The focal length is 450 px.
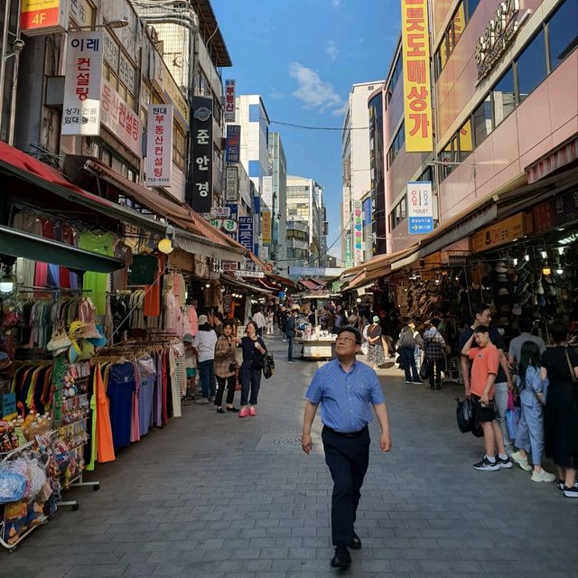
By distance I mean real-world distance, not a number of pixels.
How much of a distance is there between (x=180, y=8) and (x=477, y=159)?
1380cm

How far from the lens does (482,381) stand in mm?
5473

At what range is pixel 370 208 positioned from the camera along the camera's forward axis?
121 feet

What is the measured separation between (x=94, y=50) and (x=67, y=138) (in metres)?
1.79

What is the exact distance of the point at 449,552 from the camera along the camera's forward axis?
3.58 meters

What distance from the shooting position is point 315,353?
658 inches

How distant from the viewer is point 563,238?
7.09m

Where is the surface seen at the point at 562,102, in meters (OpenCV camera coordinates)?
(5.33, -3.64, 8.75)

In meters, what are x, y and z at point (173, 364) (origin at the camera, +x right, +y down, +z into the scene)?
(-2.01, 1.32, 7.84)

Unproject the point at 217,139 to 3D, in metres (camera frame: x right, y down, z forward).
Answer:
(-3.90, -8.12, 24.38)

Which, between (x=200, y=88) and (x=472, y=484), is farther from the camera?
(x=200, y=88)

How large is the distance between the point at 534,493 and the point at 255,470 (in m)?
3.12

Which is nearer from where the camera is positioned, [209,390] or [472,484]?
[472,484]

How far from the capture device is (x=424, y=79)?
16.9 metres

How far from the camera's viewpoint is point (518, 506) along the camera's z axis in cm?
439

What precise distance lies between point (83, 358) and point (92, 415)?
709 mm

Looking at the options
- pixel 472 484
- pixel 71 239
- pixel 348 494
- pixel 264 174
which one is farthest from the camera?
pixel 264 174

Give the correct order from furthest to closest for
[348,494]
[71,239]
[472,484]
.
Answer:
[71,239] → [472,484] → [348,494]

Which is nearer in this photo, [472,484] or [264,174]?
[472,484]

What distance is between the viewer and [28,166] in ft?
16.3

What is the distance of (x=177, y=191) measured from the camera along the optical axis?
17047mm

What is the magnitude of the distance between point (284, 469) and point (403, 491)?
1499mm

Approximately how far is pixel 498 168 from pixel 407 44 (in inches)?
322
